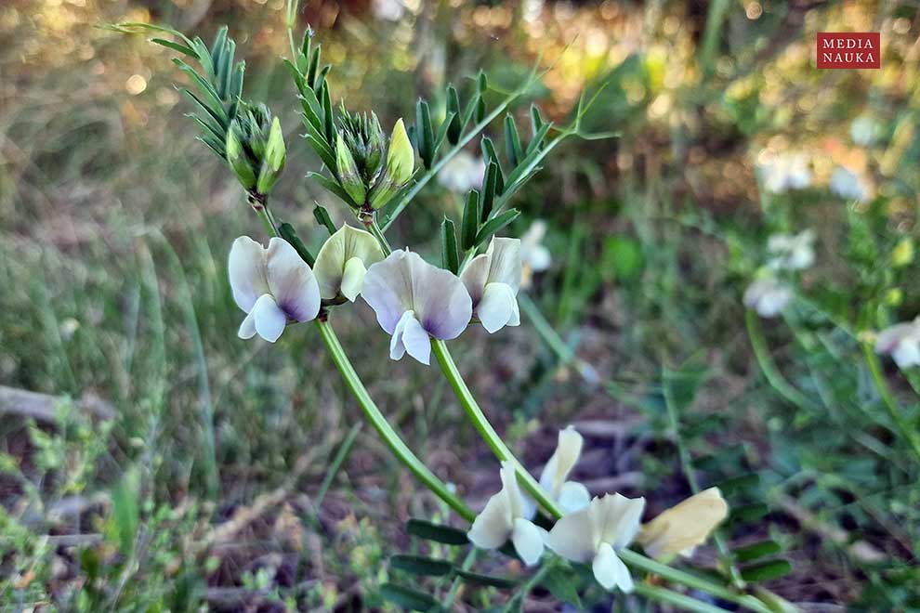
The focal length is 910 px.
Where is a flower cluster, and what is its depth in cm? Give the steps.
Pixel: (379, 284)
Opposite edges: (231, 281), (516, 295)
Apparent size = √((516 - 231)² + (295 - 281)²) = 285 px
Actual size ≈ 5.1 cm
Distance from the camera = focal length × actual size / apparent size = 910 × 5.1 / 285 = 16.3 cm
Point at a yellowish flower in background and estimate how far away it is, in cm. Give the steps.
Pixel: (684, 526)
Opposite edges: (645, 551), (724, 499)
Apparent size = √((724 - 645)² + (551 - 499)²) = 95 px
Actual size ≈ 1.9 cm
Distance from the camera = focal length × actual size / apparent size = 910 × 1.9 / 95 = 18.2 cm
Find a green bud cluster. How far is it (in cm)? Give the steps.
Pixel: (256, 149)
Opposite edges: (250, 104), (260, 196)
Apparent size = √((260 - 250)² + (196 - 104)²) = 93 px
Actual size ≈ 1.6 cm
Distance from the camera = focal length × actual size / apparent size = 910 × 1.6 / 93 = 15.7 cm
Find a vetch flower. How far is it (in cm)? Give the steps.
Pixel: (415, 303)
Opposite edges: (374, 264), (451, 338)
Apparent size = √((451 - 374)² + (338 - 264)²) = 107 px
Actual size ≈ 1.9 cm
Distance from the camera = focal length × actual size / apparent size = 910 × 1.9 / 107 = 16.2 cm
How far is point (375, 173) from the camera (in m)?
0.157
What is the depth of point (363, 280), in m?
0.159
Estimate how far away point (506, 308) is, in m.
0.161
